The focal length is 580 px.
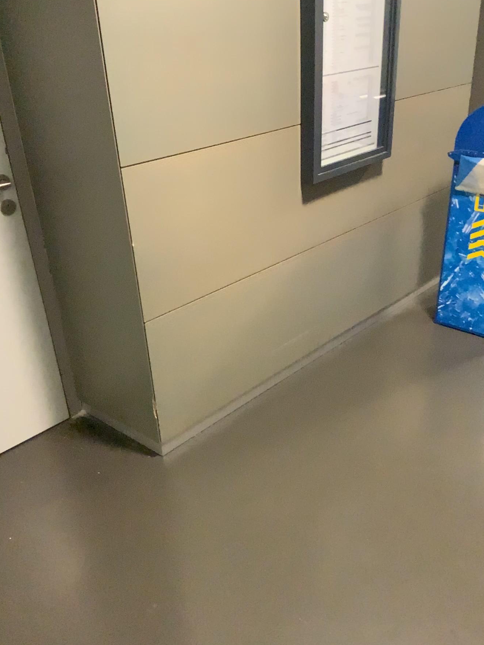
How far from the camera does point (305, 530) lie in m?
1.85

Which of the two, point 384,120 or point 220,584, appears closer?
point 220,584

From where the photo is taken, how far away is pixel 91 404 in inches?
94.3

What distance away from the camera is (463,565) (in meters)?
1.71

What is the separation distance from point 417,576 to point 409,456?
0.52m

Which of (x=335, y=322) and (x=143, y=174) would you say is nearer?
(x=143, y=174)

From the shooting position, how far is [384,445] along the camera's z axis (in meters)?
2.20

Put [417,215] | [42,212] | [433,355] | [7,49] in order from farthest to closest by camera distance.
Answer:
[417,215] > [433,355] > [42,212] > [7,49]

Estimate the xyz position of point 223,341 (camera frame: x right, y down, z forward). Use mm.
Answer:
(-72, 73, 2248)

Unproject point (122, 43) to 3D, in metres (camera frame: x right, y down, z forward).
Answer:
(-0.32, -0.75, 1.56)

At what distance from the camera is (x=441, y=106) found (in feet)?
9.45

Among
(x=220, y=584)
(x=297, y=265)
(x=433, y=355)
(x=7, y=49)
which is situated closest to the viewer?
(x=220, y=584)

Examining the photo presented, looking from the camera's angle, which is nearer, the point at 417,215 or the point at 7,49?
the point at 7,49

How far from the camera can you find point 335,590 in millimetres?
1657

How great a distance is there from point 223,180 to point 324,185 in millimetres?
536

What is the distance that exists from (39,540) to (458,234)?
2.17m

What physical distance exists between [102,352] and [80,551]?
2.27ft

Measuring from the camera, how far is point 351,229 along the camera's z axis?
2.64 m

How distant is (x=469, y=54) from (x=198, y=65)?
1.78 m

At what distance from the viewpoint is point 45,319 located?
2211 millimetres

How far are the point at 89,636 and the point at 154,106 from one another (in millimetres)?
1489

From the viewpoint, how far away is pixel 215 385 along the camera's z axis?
2295 mm

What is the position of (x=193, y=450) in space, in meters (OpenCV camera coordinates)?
(-0.19, 0.49, 2.23)
